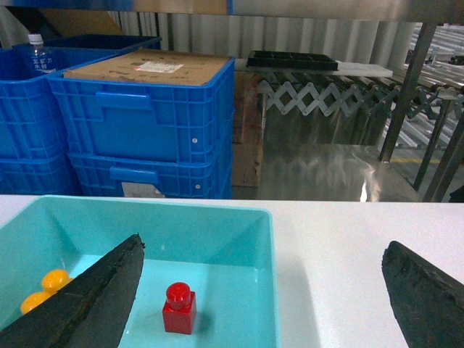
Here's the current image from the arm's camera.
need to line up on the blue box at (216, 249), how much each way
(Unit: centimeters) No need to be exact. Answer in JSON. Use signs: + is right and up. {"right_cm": -4, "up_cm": -22}
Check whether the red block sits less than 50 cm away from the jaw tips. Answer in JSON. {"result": true}
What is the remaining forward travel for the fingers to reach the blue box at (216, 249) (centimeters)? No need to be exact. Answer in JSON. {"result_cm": 23}
